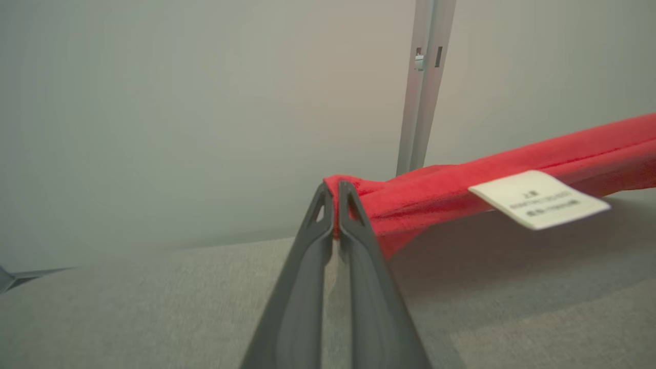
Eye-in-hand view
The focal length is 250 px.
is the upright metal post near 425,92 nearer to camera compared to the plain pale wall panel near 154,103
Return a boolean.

False

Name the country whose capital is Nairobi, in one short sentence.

Nairobi is the capital of Kenya.

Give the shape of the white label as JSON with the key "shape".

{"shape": "rectangular"}

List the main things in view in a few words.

Gripper, red fabric, white label, metal post, pale wall, grey surface

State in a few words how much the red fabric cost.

Can't tell from the photo

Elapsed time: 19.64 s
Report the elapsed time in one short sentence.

The elapsed time is 19.64 s.

